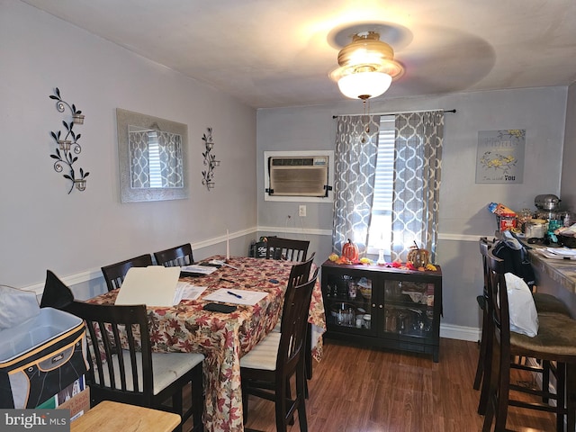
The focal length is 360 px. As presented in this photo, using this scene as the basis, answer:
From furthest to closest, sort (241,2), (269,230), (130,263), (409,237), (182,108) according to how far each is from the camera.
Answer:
1. (269,230)
2. (409,237)
3. (182,108)
4. (130,263)
5. (241,2)

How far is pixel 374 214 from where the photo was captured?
3670 mm

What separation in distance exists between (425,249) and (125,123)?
273 centimetres

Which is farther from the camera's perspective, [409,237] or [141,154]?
[409,237]

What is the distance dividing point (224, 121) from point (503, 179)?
8.63 ft

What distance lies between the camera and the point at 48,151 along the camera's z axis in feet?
6.21

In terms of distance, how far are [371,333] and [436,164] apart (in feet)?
5.51

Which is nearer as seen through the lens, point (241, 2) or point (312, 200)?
point (241, 2)

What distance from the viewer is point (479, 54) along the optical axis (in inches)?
92.0

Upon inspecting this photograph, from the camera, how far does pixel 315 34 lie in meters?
2.05

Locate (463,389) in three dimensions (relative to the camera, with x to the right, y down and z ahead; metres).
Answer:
(1.28, 1.26, 2.64)

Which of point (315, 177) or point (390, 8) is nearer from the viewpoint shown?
point (390, 8)

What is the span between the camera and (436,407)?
242 centimetres

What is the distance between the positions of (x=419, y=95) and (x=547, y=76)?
989mm

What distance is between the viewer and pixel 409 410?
2.38m

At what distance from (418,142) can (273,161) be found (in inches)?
60.7

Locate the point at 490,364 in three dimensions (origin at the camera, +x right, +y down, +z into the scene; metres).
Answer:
(1.27, 0.92, 2.26)

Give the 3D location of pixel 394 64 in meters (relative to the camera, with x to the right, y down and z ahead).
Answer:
(0.63, -0.90, 2.14)

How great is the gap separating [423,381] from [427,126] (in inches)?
86.9

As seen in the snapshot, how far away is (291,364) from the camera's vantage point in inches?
75.4

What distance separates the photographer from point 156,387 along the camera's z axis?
1604 millimetres

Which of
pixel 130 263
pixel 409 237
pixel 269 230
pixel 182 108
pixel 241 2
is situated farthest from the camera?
pixel 269 230

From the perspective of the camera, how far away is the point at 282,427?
6.01 ft
